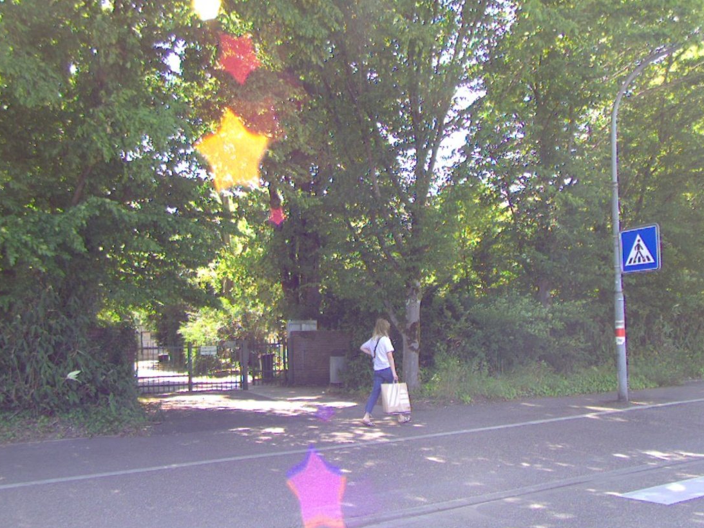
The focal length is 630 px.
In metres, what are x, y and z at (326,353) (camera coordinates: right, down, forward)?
(-0.76, 2.51, 18.32)

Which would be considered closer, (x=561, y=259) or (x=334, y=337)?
(x=561, y=259)

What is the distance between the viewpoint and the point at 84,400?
9890 mm

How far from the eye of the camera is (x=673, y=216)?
20316 mm

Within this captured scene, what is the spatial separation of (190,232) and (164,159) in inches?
42.1

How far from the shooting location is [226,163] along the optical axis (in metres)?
9.59

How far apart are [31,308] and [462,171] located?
290 inches

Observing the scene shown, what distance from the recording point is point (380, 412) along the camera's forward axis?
9336 millimetres

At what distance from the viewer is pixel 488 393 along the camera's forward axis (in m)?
12.3

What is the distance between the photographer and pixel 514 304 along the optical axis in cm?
1380

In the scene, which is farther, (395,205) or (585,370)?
(585,370)

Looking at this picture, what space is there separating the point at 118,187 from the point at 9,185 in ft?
5.17

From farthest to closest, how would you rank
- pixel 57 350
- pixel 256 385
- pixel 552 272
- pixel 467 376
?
pixel 256 385
pixel 552 272
pixel 467 376
pixel 57 350

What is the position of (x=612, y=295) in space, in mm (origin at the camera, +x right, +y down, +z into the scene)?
(7228, 860, 18362)

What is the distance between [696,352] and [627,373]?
3.94 metres

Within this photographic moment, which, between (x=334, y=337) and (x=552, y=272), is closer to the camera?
(x=552, y=272)

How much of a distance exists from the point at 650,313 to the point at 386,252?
30.4ft

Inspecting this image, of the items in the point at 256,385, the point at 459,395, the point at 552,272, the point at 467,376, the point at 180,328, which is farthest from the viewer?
the point at 180,328

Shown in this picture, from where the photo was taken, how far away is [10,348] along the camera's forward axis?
857 cm

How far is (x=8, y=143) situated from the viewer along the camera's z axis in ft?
33.3

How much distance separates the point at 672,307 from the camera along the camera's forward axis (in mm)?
17571

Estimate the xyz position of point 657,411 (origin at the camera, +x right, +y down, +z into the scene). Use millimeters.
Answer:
(5095, 2384, 10967)

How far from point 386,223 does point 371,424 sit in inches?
180
